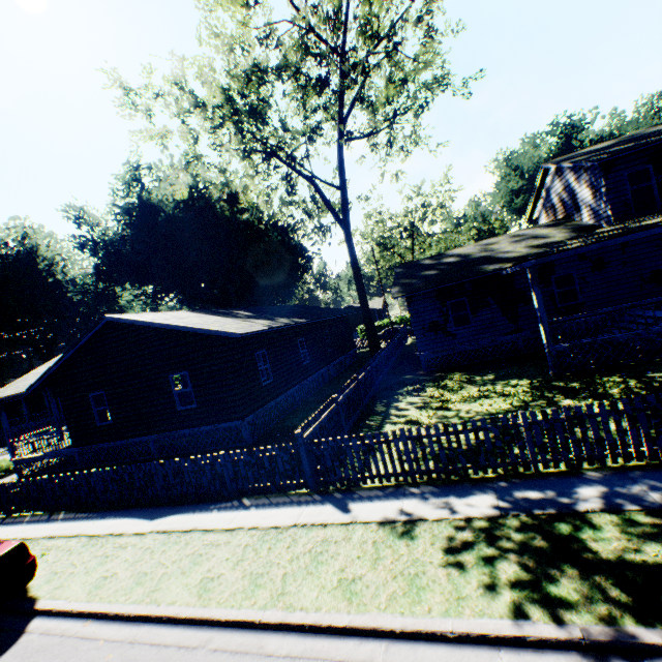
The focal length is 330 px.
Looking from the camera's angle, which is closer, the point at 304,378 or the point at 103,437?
the point at 103,437

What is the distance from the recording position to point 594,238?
1234 cm

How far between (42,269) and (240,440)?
228 ft

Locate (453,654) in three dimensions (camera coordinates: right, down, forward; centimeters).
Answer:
(141, 372, 380)

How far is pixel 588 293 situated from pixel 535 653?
667 inches

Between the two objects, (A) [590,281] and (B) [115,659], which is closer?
(B) [115,659]

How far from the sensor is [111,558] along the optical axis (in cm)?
745

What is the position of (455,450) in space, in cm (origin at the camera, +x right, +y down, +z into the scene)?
(325, 312, 864)

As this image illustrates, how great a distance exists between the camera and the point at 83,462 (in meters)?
16.7

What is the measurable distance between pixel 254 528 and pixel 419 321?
13.9 metres

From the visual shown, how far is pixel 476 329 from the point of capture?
1767 cm

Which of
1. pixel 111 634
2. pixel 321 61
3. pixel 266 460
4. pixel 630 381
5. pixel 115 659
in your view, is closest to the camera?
pixel 115 659

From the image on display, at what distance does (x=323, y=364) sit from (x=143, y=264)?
23189mm

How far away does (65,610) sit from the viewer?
6.10m

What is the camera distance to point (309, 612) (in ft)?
15.4

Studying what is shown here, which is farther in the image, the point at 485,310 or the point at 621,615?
the point at 485,310

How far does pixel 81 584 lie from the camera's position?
22.1 feet

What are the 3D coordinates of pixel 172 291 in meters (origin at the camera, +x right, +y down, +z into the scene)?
(-17.16, -4.30, 35.78)

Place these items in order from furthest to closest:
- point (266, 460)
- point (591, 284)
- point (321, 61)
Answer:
point (321, 61) > point (591, 284) > point (266, 460)

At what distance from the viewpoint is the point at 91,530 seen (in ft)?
30.0

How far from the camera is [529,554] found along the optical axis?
4742 mm

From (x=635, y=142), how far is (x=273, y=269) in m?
28.4

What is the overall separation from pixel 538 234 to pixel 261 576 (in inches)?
826
